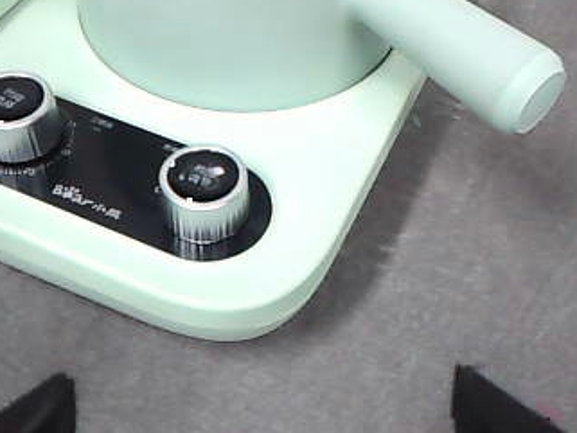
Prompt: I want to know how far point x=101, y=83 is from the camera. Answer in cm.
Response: 35.2 centimetres, roughly.

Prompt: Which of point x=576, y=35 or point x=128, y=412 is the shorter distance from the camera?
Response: Going with point x=128, y=412.

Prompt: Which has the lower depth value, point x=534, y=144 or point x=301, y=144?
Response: Point x=301, y=144.

